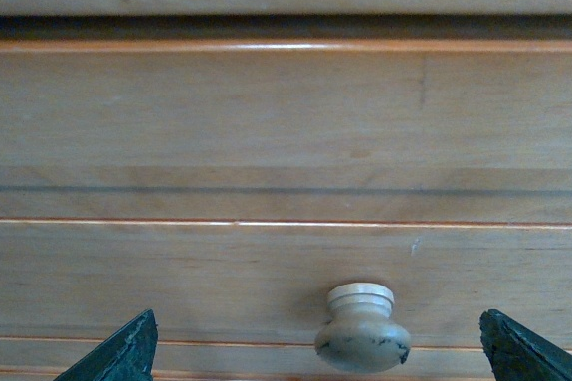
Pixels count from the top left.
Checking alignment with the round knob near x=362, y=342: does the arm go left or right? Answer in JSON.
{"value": "right"}

